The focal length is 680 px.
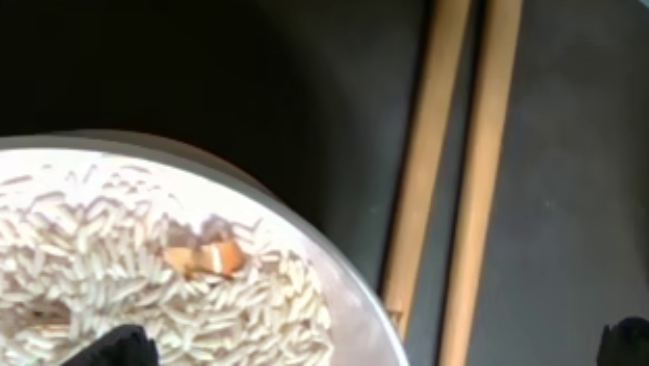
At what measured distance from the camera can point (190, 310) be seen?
14.9 cm

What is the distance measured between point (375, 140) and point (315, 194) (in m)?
0.02

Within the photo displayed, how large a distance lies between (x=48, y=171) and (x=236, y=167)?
38 mm

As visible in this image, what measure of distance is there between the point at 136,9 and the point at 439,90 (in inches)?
2.60

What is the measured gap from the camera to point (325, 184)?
15.7cm

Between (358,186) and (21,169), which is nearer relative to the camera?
(21,169)

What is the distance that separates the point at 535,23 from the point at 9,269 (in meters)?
0.12

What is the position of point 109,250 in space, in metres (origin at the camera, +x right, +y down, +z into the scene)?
(-0.045, 0.014, 0.147)

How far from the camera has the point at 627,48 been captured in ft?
0.51

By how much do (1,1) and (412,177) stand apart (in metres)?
0.09

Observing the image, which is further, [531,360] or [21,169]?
[531,360]

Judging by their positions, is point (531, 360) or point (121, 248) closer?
point (121, 248)

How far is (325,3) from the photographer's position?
0.14 m

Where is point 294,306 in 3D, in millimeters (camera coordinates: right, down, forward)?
(-6, 27, 154)

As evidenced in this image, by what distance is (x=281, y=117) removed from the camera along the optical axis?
0.493ft

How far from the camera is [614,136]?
0.532 ft

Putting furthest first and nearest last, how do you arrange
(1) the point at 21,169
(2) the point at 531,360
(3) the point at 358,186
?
(2) the point at 531,360 → (3) the point at 358,186 → (1) the point at 21,169

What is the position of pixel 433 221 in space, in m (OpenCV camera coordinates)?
(0.026, 0.009, 0.163)

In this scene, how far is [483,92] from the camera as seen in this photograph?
0.486 feet

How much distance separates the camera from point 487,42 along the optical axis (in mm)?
146

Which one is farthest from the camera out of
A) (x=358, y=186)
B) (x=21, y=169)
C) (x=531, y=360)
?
(x=531, y=360)

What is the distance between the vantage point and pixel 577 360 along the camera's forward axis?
18.3cm
